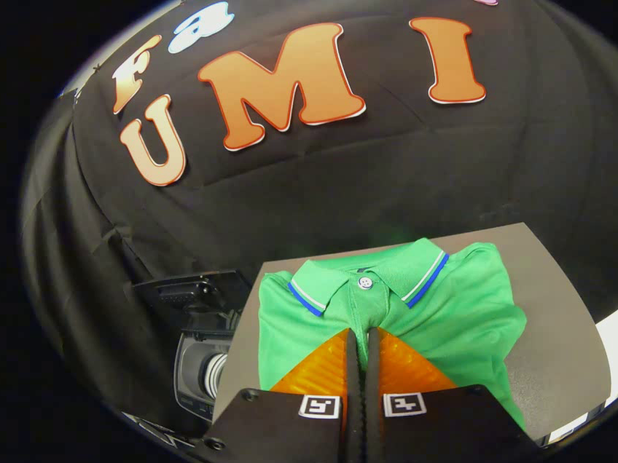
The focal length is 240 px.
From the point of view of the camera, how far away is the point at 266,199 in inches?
26.96

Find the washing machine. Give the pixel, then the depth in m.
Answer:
[200, 358], 0.530 m

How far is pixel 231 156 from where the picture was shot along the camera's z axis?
59.7 cm

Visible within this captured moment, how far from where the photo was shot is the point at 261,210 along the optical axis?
27.97 inches

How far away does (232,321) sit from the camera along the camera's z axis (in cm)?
48.6

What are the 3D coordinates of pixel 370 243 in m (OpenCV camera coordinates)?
(0.196, 0.045, 0.734)

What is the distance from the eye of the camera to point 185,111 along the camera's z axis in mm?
501

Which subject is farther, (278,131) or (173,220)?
(173,220)

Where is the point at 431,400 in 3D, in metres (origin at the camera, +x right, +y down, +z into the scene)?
(0.037, 0.069, 0.051)

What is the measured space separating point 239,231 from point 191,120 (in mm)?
444

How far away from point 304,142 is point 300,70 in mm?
217

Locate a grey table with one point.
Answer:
(560, 358)

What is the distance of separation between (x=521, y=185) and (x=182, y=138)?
104.6cm

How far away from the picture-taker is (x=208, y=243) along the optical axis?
0.853 meters

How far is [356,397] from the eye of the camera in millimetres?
67

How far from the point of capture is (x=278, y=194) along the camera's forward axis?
0.666 metres

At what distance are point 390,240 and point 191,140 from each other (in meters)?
0.710

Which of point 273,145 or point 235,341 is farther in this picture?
point 273,145

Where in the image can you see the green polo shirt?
(451, 314)

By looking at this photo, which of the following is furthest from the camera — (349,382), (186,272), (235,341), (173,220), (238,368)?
(186,272)
